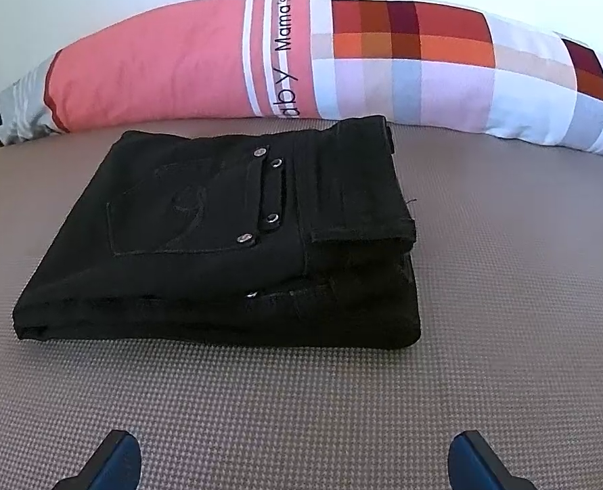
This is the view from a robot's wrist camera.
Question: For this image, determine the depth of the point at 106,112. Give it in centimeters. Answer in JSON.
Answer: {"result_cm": 48.9}

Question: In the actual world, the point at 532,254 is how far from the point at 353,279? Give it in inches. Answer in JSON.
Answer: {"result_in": 6.4}

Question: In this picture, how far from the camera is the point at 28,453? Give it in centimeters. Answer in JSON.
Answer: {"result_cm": 17.1}

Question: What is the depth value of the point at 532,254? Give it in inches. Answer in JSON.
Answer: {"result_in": 11.2}

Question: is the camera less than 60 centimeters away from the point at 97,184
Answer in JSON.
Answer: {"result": true}

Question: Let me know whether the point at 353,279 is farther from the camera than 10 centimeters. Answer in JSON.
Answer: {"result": true}

